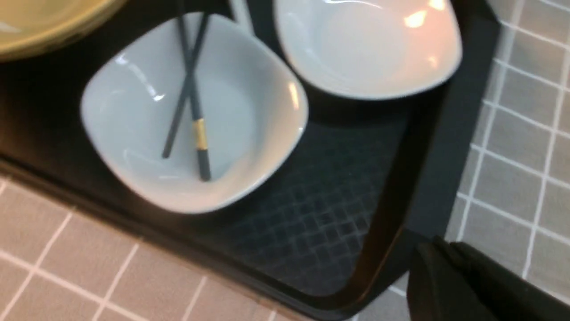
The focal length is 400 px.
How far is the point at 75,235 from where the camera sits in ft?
0.871

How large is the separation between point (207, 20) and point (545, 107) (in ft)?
0.900

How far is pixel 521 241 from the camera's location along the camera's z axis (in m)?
0.292

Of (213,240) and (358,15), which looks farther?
(358,15)

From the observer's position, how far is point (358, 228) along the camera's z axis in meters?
0.279

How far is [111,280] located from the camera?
258 millimetres

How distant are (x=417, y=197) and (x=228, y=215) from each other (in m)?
0.125

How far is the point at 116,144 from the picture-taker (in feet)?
0.827

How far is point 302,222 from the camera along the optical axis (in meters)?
0.277

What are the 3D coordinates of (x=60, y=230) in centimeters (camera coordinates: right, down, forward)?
(-15.2, 4.1, 26.6)

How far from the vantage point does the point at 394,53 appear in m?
0.321

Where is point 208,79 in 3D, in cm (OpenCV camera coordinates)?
(-6.2, -6.4, 29.5)

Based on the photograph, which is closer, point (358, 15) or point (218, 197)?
point (218, 197)

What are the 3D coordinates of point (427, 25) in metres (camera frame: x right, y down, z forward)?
(0.103, -0.110, 0.313)

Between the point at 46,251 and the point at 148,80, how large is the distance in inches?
5.09

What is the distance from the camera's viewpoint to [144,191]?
9.46 inches

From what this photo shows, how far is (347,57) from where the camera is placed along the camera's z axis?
0.319m

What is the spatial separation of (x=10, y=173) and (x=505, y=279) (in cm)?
30.2

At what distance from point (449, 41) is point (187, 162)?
0.207m

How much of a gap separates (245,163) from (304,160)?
1.71 inches
